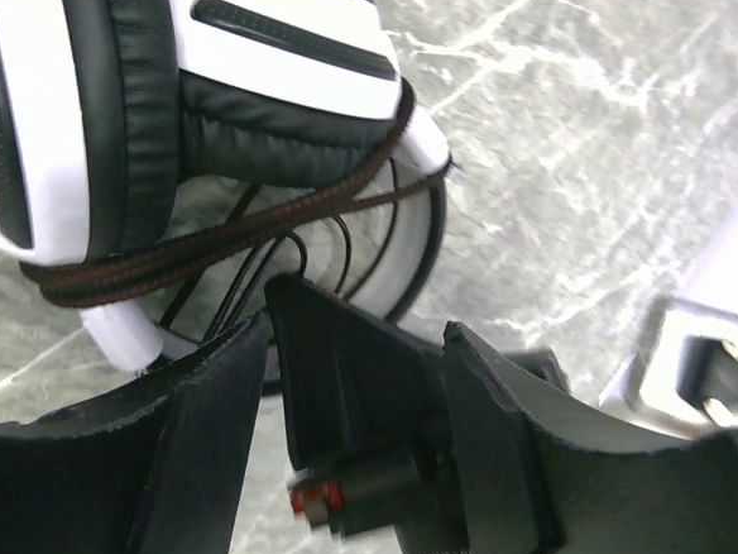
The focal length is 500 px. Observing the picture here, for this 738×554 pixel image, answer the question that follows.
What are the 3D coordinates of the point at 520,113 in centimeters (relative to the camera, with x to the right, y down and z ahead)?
(9.2, -10.0, 29.8)

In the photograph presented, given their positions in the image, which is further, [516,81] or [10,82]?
[516,81]

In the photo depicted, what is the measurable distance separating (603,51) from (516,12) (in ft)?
0.291

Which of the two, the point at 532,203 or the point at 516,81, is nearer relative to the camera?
the point at 516,81

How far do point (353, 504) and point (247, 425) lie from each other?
5.4 centimetres

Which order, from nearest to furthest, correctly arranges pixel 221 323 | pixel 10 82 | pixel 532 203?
1. pixel 10 82
2. pixel 221 323
3. pixel 532 203

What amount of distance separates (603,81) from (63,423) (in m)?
0.364

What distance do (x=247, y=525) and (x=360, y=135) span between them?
263 mm

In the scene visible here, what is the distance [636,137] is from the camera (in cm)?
37.5

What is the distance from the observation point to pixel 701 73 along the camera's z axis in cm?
39.3

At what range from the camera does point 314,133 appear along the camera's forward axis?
0.127m

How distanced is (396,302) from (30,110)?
0.722 feet

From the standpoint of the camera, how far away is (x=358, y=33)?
131mm

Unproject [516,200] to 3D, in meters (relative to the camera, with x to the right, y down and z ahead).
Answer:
(0.098, -0.051, 0.326)

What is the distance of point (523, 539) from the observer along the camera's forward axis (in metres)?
0.072

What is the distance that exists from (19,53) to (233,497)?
10.4 centimetres

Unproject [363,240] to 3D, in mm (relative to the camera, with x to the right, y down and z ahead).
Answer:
(-3, -20, 270)

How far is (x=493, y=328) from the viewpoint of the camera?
365mm

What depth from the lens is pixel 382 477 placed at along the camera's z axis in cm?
16.0

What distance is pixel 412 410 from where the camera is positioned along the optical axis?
176mm

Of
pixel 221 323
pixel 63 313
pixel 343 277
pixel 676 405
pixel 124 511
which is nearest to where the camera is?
pixel 124 511

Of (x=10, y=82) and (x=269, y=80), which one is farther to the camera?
(x=269, y=80)

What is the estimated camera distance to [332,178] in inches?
5.59
